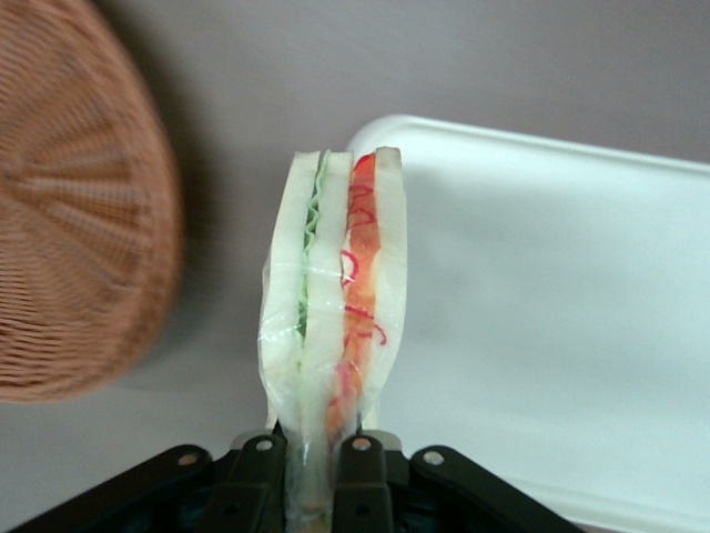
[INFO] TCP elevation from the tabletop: 134 mm
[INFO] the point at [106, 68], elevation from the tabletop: 59 mm
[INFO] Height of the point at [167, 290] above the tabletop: 58 mm
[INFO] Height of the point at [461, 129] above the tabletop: 0 mm
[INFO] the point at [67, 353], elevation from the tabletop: 31 mm
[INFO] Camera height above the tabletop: 265 mm
